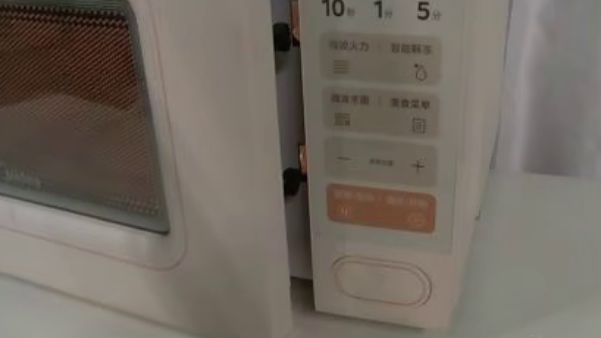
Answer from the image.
farther target (the control panel, the button) = button
real length of the button (cm) = 5.5
